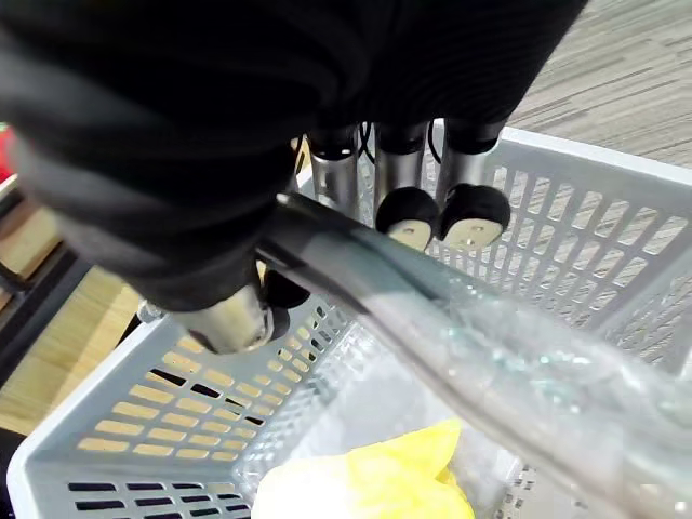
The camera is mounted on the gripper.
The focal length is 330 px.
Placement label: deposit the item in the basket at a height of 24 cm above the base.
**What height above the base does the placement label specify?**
24 cm

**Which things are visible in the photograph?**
The photograph shows a robotic hand with a black covering, clear plastic, a slotted basket, a bright crumpled item and the floor.

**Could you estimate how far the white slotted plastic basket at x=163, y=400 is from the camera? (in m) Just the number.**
0.244

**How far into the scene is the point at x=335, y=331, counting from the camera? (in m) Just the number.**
0.360

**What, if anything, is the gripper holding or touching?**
The gripper is holding a piece of clear, transparent plastic.

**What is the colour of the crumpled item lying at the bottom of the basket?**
The crumpled item is yellow.

